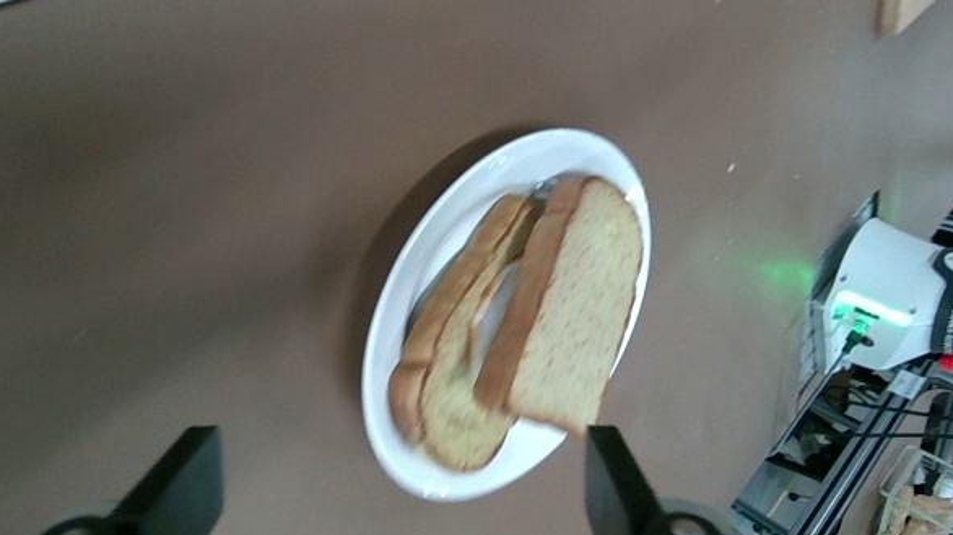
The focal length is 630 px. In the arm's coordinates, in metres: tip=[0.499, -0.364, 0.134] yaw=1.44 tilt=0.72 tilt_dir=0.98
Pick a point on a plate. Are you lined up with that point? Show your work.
Plate: at (542, 155)
Spot straight below the gripper: (215, 258)
Error right in the image ≈ 0.172 m
Error up in the image ≈ 0.014 m
Image right, in the arm's axes = (cos(yaw), sin(yaw)) = (cos(1.44), sin(1.44)) = (0.130, 0.991)
Image up, in the arm's axes = (-sin(yaw), cos(yaw)) = (-0.991, 0.130)
Move = error right × image right + error up × image up = 0.172 × (0.130, 0.991) + 0.014 × (-0.991, 0.130) = (0.008, 0.172) m
Goal = tip + move = (0.499, -0.364) + (0.008, 0.172) = (0.507, -0.192) m
Distance to move = √(0.008² + 0.172²) = 0.172 m
Lined up (within 0.02 m)? 0.172 ≥ 0.02, so no
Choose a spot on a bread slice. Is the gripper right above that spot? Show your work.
Bread slice: at (548, 361)
Spot straight below the gripper: (215, 258)
Error right in the image ≈ 0.138 m
Error up in the image ≈ -0.081 m
Image right, in the arm's axes = (cos(yaw), sin(yaw)) = (cos(1.44), sin(1.44)) = (0.130, 0.991)
Image up, in the arm's axes = (-sin(yaw), cos(yaw)) = (-0.991, 0.130)
Move = error right × image right + error up × image up = 0.138 × (0.130, 0.991) + (-0.081) × (-0.991, 0.130) = (0.098, 0.126) m
Goal = tip + move = (0.499, -0.364) + (0.098, 0.126) = (0.597, -0.238) m
Distance to move = √(0.098² + 0.126²) = 0.160 m
Lined up (within 0.02 m)? 0.160 ≥ 0.02, so no
